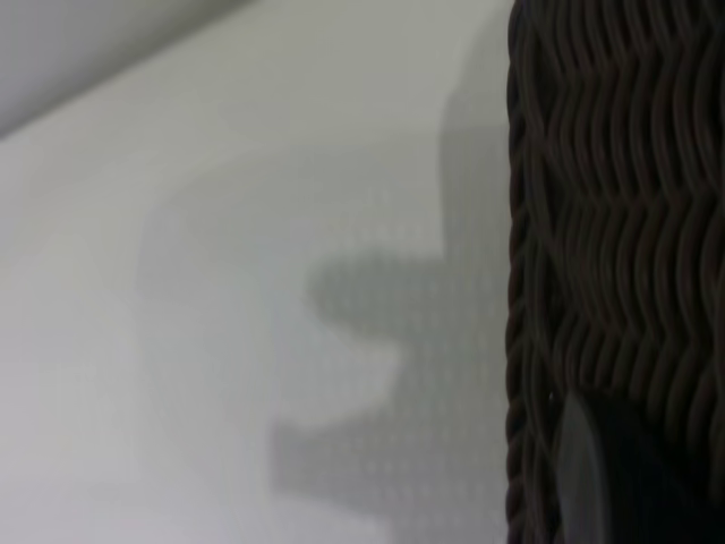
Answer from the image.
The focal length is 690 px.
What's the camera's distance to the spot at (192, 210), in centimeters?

around 31.6 centimeters

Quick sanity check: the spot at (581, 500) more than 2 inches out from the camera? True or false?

true

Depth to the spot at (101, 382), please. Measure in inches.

around 12.1 inches

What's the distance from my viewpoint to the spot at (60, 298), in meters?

around 0.315 meters

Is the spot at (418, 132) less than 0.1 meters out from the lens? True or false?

false

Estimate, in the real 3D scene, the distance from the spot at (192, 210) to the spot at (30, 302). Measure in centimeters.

around 8.4 centimeters

